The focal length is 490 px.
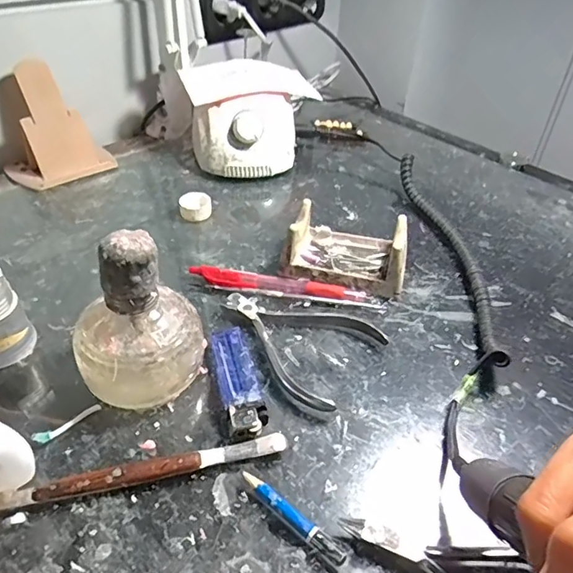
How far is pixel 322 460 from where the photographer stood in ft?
0.922

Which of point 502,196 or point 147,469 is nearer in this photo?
point 147,469

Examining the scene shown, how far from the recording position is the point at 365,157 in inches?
22.45

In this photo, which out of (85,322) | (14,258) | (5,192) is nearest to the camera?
(85,322)

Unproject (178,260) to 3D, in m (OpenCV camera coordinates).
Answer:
(-0.091, -0.022, 0.412)

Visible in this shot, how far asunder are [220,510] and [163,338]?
0.322 feet

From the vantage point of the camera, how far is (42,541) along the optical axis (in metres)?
0.241

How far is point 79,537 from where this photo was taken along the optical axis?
24.2 cm

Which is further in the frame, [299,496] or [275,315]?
[275,315]

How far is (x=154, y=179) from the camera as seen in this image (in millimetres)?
516

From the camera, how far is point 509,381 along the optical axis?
12.95 inches

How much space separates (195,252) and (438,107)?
108.2 centimetres

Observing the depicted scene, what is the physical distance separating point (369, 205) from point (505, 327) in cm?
18.5

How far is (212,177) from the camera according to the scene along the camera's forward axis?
518 millimetres

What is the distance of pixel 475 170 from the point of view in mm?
563

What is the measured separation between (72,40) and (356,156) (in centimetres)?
33.4

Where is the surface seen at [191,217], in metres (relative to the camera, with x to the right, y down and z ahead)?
(-0.088, -0.064, 0.455)

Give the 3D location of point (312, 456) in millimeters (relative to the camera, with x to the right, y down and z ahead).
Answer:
(15, 98, 283)

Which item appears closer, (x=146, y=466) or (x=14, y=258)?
(x=146, y=466)

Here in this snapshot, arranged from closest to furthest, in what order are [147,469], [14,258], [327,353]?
[147,469] < [327,353] < [14,258]

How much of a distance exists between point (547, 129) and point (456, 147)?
671 millimetres

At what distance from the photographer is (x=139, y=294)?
0.269 metres

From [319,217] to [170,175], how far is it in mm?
170
